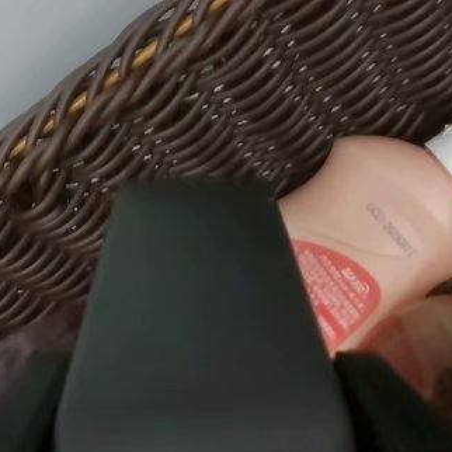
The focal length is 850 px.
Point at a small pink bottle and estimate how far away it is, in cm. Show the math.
Location: (388, 223)
Edges: (359, 137), (449, 277)
Size in the image = √((449 − 359)² + (277 − 137)²) = 166 px
True size ≈ 4.6 cm
Depth = focal length × true size ÷ size in the image = 850 × 4.6 ÷ 166 = 23.6 cm
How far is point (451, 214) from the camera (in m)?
0.23
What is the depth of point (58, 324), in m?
0.25
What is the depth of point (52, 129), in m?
0.22
